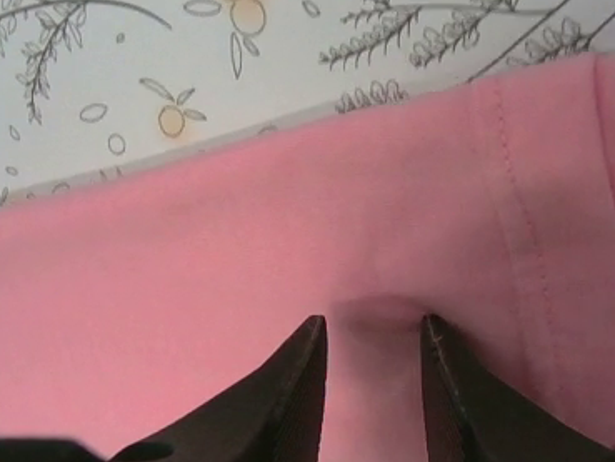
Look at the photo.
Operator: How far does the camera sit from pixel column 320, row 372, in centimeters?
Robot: Close to 12.7cm.
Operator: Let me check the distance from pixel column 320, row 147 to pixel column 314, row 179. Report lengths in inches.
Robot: Roughly 0.3in.
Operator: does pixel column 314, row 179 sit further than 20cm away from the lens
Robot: No
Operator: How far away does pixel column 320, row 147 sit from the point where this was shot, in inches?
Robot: The camera is 5.9in from pixel column 320, row 147.
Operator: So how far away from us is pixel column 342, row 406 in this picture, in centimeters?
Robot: It's 17.0cm away.
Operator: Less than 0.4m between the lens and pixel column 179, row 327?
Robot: Yes
